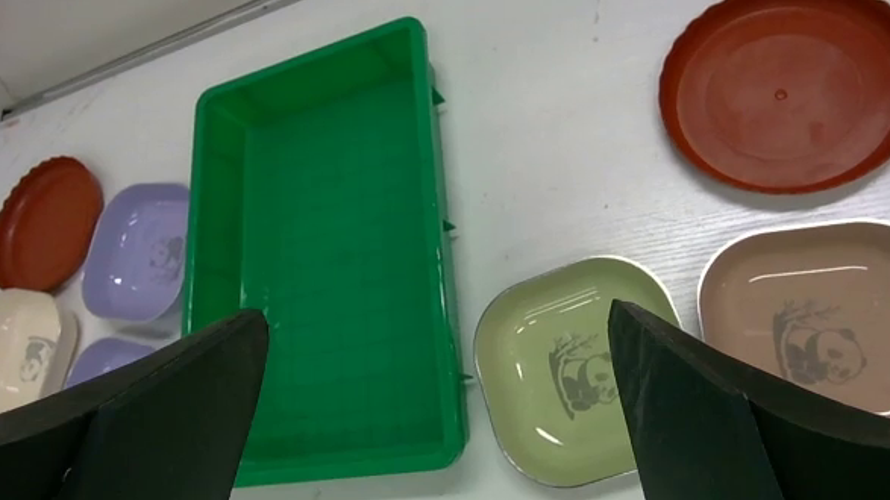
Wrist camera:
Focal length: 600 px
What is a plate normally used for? A plate is normally used for holding or serving food.
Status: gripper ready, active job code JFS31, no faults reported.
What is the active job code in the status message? The active job code is JFS31.
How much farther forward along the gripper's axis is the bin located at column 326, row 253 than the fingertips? about 26.0 centimeters
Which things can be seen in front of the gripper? There is a green rectangular tray, two reddish-brown round dishes, and squarish plates in pale green, brown, purple and cream.
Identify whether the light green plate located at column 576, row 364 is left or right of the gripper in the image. right
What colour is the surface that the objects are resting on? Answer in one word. White
